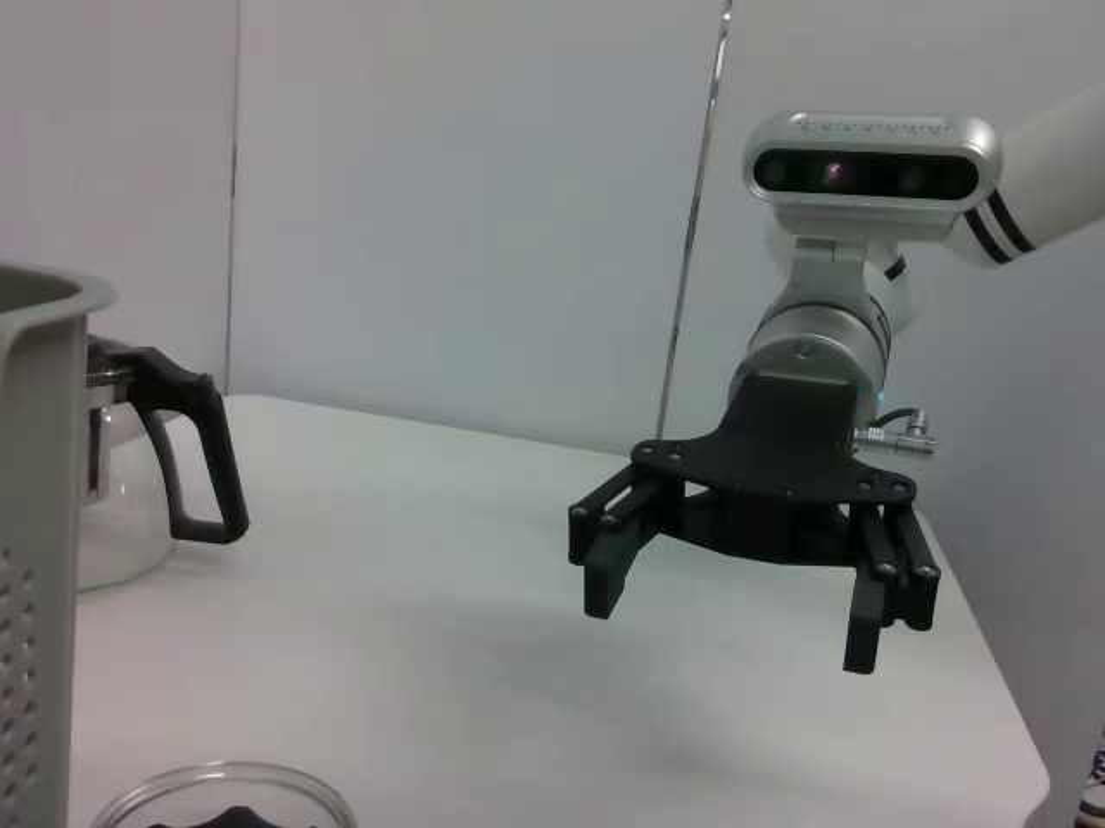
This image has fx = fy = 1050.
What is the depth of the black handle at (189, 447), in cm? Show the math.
True size ≈ 10.9 cm
Opposite edges: (156, 350), (223, 543)
Size in the image = √((223 − 156)² + (543 − 350)²) = 204 px
Depth = focal length × true size / size in the image = 1050 × 10.9 / 204 = 56.1 cm
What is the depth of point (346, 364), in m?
0.930
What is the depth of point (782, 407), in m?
0.388
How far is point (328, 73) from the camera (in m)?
0.865
